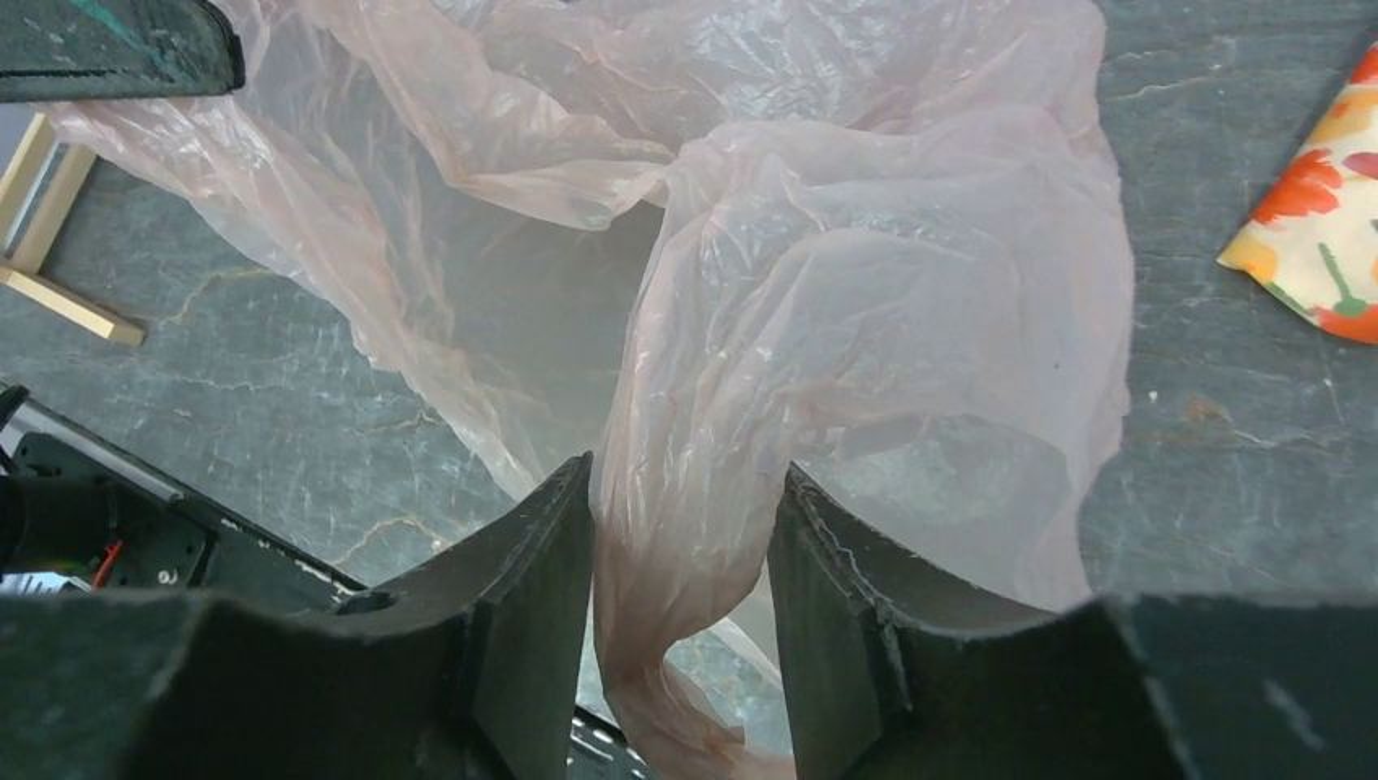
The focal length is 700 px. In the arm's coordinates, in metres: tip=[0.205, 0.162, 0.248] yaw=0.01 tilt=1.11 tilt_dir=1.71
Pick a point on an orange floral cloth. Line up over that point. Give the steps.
Orange floral cloth: pixel (1304, 247)
Where the gripper would land: (678, 471)
Gap right in the image ~ 0.233 m
Gap up in the image ~ 0.113 m
Image right, in the arm's axes = (cos(yaw), sin(yaw)) = (cos(0.01), sin(0.01)) = (1.000, 0.010)
Image up, in the arm's axes = (-sin(yaw), cos(yaw)) = (-0.010, 1.000)
Move = gap right * image right + gap up * image up = 0.233 * (1.000, 0.010) + 0.113 * (-0.010, 1.000) = (0.232, 0.115) m
New position = tip + move = (0.205, 0.162) + (0.232, 0.115) = (0.437, 0.277) m
Distance to move = sqrt(0.232**2 + 0.115**2) = 0.259 m
Lined up before moving (within 0.02 m)? 0.259 >= 0.02, so no
